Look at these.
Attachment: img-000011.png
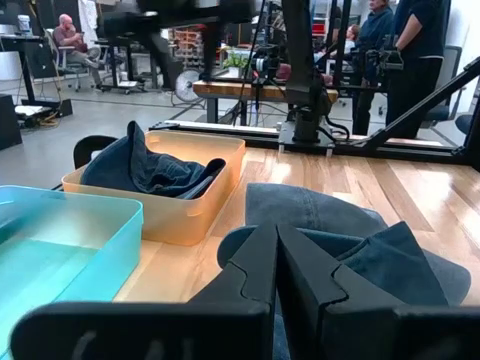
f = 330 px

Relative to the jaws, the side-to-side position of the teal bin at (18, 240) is 0.293m left.
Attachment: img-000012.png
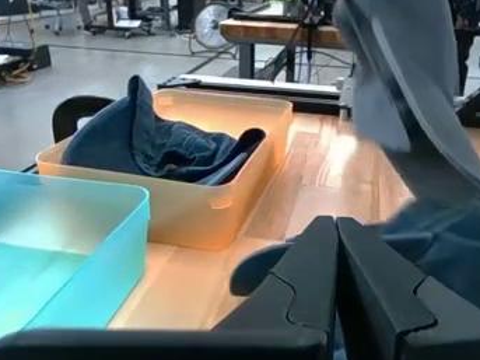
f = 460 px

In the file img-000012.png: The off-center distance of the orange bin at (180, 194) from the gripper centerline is 0.110m left.
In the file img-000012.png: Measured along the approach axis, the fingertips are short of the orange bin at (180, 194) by 0.246m.
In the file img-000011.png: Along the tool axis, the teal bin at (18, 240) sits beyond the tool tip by 0.245m.
